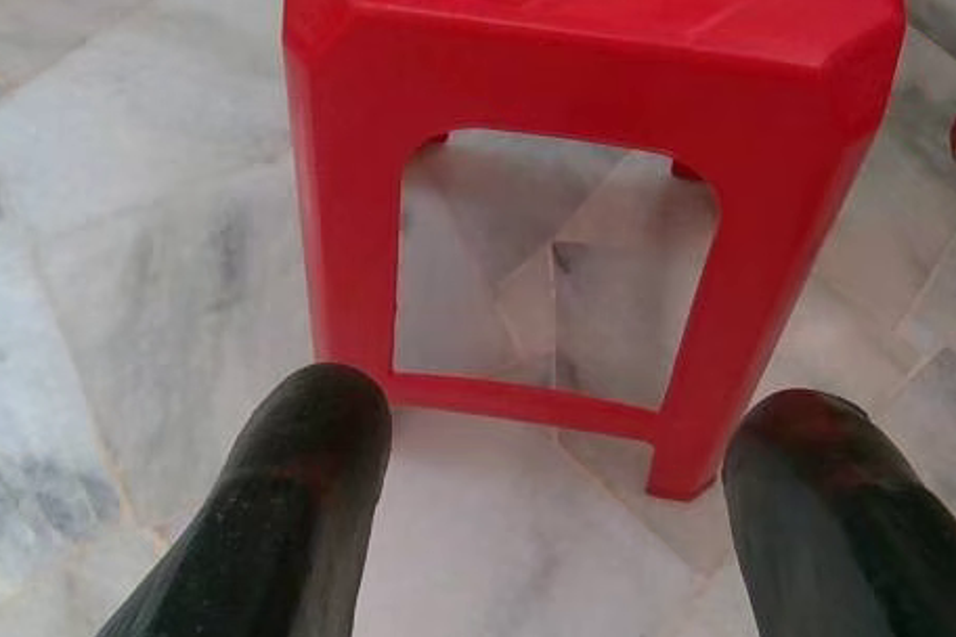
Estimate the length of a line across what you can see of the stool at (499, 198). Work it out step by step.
True size ~ 28.0 cm
Edges: (300, 198), (843, 198)
Apparent size = 843 - 300 = 543 px
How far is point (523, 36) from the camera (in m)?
0.34
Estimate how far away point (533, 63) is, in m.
0.35
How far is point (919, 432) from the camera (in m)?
0.78
